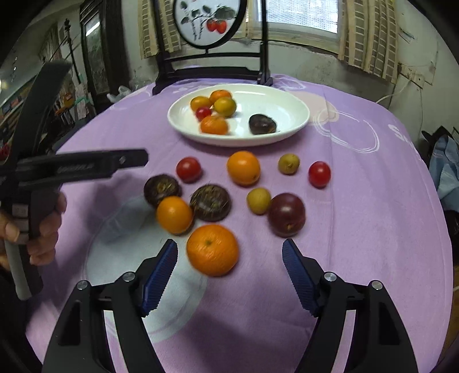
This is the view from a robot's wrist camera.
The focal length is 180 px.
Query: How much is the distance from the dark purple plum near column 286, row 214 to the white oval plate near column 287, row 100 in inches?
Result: 11.1 in
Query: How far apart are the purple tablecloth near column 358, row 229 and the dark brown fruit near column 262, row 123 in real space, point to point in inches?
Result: 7.6 in
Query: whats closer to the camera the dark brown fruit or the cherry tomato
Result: the dark brown fruit
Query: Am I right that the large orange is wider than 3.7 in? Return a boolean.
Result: false
